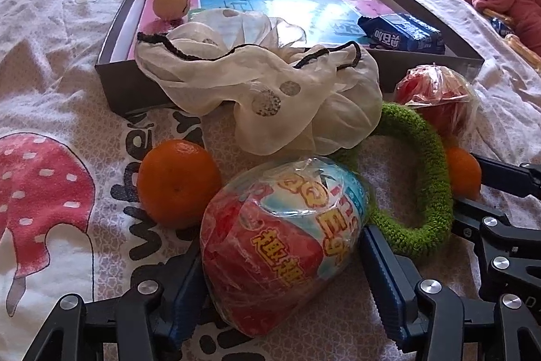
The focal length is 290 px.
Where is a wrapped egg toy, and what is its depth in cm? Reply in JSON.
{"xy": [279, 241], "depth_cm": 8.4}
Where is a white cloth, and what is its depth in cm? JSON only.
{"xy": [270, 83], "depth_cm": 11.1}
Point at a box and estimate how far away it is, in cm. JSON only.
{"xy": [134, 90], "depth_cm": 14.3}
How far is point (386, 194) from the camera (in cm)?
14.9
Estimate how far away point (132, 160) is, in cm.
12.6
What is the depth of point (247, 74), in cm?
11.0
